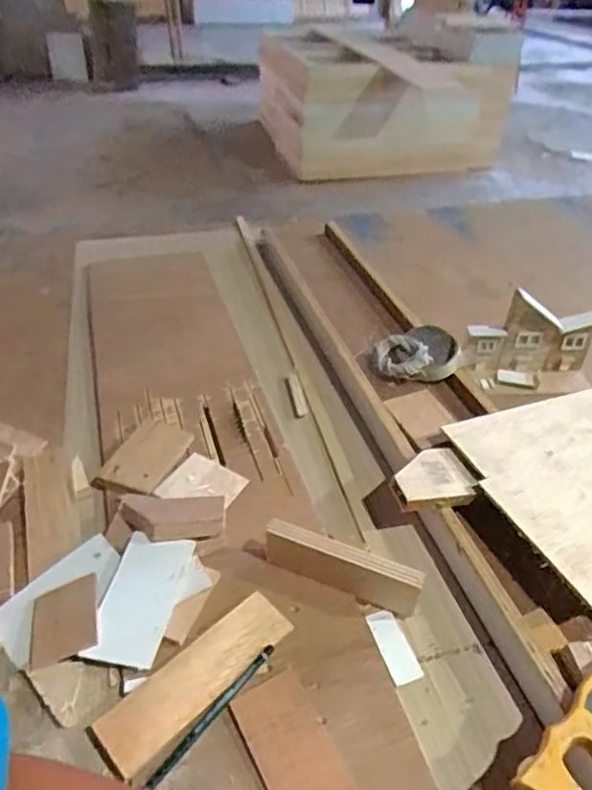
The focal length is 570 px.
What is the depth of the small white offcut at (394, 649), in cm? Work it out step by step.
Edges: (377, 611), (410, 683)
True span ≈ 7.2 cm
Span in the image = √((410 - 377)² + (683 - 611)²) = 79 px
Depth = focal length · true span / span in the image = 570 · 7.2 / 79 = 51.9 cm
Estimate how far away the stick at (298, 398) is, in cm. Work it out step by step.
Edges: (290, 372), (302, 418)
True span ≈ 6.7 cm
Span in the image = √((302 - 290)² + (418 - 372)²) = 48 px
Depth = focal length · true span / span in the image = 570 · 6.7 / 48 = 79.6 cm
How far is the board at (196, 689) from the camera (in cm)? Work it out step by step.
Edges: (107, 756), (271, 604)
True span ≈ 19.0 cm
Span in the image = √((271 - 107)² + (756 - 604)²) = 224 px
Depth = focal length · true span / span in the image = 570 · 19.0 / 224 = 48.3 cm
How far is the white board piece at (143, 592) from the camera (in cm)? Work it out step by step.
Edges: (163, 542), (113, 665)
True span ≈ 12.3 cm
Span in the image = √((163 - 113)² + (665 - 542)²) = 133 px
Depth = focal length · true span / span in the image = 570 · 12.3 / 133 = 52.7 cm
